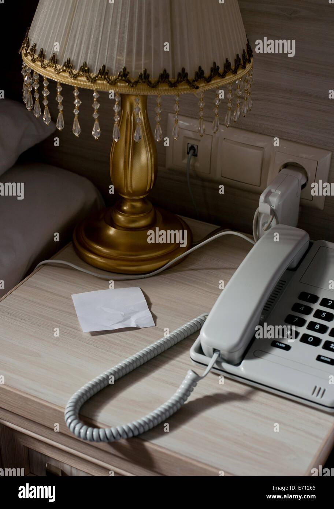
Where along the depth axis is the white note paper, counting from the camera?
It's about 98.1 cm away.
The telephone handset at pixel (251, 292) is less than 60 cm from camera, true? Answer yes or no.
no
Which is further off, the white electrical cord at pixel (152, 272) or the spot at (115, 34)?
The white electrical cord at pixel (152, 272) is the more distant one.
